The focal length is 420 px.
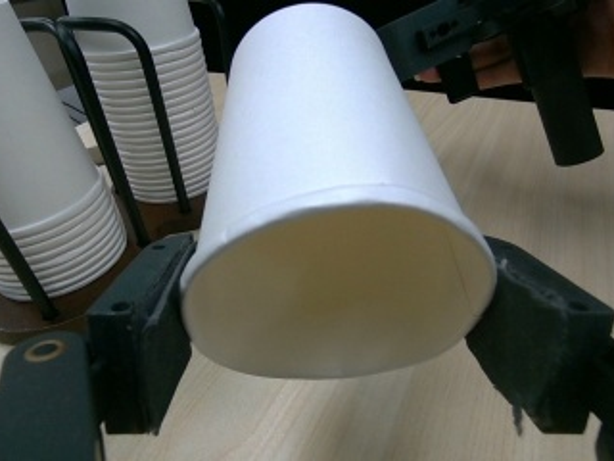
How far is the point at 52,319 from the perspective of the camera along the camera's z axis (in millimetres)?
201

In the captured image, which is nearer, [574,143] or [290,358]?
[290,358]

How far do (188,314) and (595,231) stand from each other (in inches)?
10.48

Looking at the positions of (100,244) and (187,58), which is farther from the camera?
(187,58)

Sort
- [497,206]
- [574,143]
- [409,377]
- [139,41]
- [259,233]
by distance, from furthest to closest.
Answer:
1. [497,206]
2. [574,143]
3. [139,41]
4. [409,377]
5. [259,233]

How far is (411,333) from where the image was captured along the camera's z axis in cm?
8.1

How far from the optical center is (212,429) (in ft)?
0.546

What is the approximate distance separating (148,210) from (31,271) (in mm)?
95

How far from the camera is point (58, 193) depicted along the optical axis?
19.3cm

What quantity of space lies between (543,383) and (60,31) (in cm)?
22.0

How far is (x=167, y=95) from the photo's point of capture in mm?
242

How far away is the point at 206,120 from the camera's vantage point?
26.9 centimetres

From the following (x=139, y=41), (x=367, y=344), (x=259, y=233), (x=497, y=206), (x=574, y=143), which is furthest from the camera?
(x=497, y=206)

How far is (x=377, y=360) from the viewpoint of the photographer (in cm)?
8.6

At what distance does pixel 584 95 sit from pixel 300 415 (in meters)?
0.221

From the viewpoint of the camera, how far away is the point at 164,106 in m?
0.229

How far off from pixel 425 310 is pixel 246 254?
0.035 m

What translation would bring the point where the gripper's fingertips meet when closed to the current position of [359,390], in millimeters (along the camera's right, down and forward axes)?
(16, 61, 64)

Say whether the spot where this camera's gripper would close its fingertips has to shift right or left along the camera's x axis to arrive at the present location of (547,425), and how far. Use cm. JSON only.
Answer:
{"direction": "right", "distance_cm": 3.2}

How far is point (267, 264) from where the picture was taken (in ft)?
0.214

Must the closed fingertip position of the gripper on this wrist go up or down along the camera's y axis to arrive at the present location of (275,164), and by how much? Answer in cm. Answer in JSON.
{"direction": "up", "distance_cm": 1.8}

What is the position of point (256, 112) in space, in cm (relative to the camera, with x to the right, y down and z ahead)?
(-1.0, -2.3, 8.1)

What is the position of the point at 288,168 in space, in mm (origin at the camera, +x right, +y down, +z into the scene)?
(-3, -10, 65)

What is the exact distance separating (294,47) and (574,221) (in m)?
0.243

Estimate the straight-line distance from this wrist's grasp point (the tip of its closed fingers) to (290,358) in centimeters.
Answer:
3.6

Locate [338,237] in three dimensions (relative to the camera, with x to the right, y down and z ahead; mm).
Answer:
(5, 1, 62)
